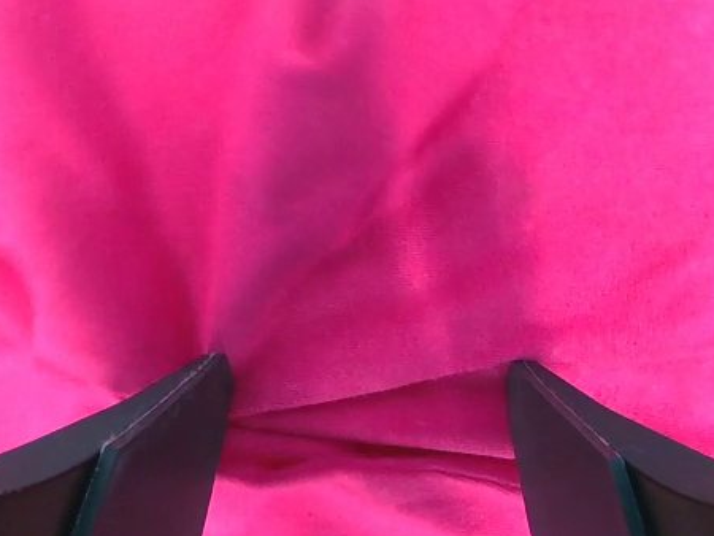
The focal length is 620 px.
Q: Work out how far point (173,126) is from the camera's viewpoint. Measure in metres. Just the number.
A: 0.138
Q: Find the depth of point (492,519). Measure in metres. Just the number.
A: 0.147
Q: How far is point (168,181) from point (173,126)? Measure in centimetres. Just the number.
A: 1.2
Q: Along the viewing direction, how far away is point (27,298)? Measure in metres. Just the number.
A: 0.146
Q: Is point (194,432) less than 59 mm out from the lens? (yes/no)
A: no
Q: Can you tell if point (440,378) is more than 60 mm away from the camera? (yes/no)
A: yes
